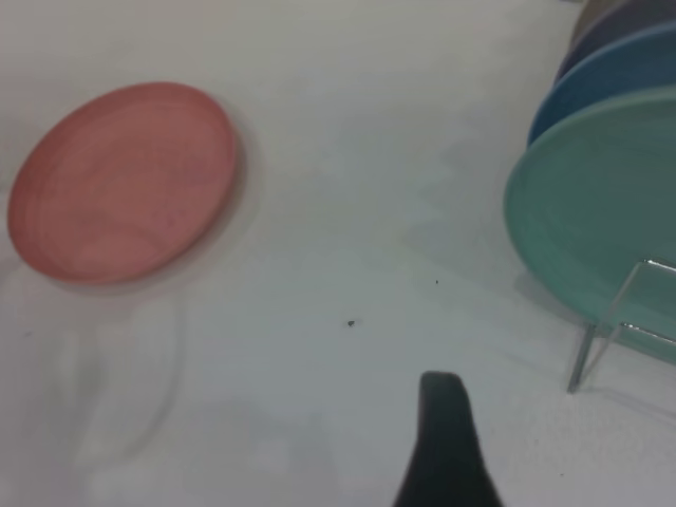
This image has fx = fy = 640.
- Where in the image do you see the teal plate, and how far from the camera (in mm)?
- [597, 202], 311mm
